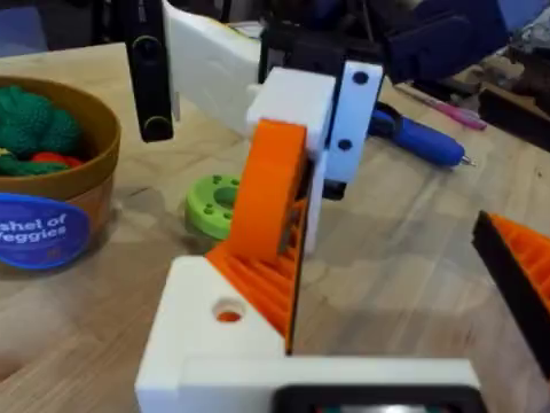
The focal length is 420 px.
The 3D distance between the surface at (x=180, y=92) and the white holder @ (x=210, y=333) comes to 236mm.
Between the white holder @ (x=210, y=333) and the surface at (x=123, y=179), the one lying at greater depth is the surface at (x=123, y=179).
Taking depth into account, the surface at (x=17, y=86) and the surface at (x=10, y=388) are 223mm apart.
Measured from the camera, the surface at (x=361, y=256) is 434mm away.
Measured from the camera, the surface at (x=385, y=154) is 641mm away.
The image puts the surface at (x=17, y=86) at a depth of 332mm.
The image puts the surface at (x=10, y=388) at a depth of 251mm.
In camera coordinates, the surface at (x=180, y=92) has a depth of 301mm.
